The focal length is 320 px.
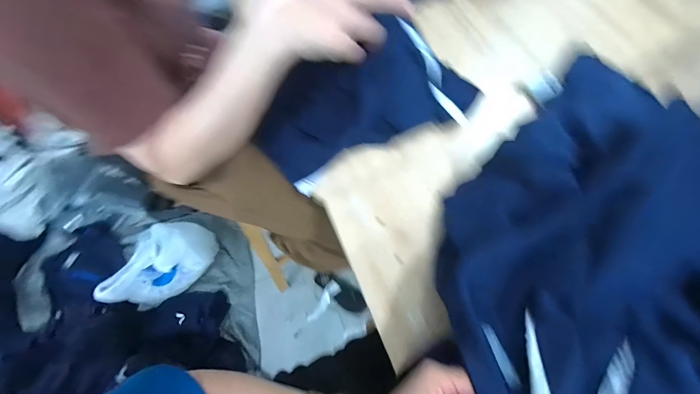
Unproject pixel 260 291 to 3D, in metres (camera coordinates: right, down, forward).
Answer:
(-0.350, 0.370, 1.243)

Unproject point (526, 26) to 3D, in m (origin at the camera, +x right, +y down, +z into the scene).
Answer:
(0.368, -0.355, 0.661)

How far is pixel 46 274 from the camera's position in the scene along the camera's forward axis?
1296mm

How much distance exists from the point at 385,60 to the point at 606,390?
52.4 cm

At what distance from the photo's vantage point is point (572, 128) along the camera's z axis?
421mm

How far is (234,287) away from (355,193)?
92.4cm

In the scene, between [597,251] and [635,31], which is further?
[635,31]

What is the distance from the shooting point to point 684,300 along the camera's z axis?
0.33 m

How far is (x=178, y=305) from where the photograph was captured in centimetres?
118.5

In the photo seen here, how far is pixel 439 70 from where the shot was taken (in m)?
0.59

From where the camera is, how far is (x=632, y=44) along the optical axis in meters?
0.66

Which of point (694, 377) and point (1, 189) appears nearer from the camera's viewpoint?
point (694, 377)

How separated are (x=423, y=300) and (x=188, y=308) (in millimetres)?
1057

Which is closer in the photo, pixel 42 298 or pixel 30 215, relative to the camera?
pixel 42 298

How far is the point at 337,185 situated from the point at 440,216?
17.3 cm

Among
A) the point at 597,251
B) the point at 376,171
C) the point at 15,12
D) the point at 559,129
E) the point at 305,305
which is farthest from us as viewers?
the point at 305,305

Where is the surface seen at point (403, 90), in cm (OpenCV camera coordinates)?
(9.5, -18.8, 55.9)

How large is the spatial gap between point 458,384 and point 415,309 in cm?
18.1

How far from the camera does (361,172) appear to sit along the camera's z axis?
53.9cm

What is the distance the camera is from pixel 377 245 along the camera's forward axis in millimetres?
499

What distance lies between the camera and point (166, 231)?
4.077 feet

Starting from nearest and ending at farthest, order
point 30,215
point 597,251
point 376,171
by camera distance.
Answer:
point 597,251, point 376,171, point 30,215

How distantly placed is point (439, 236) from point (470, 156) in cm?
15.7
